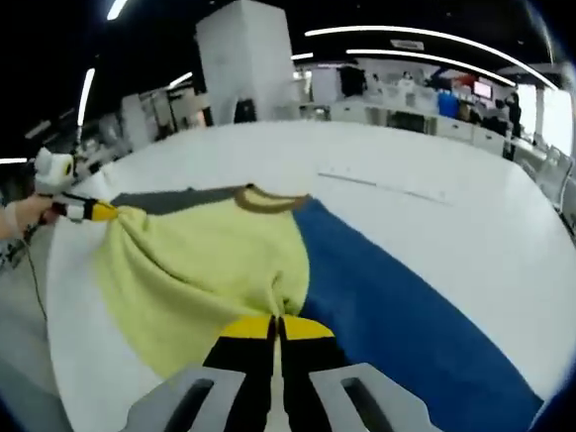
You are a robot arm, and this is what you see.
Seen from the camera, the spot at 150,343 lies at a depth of 0.135 meters.
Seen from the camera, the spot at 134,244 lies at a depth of 0.238 meters.
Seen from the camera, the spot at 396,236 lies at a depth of 0.240 meters.
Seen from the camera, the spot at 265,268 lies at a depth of 0.213 meters.
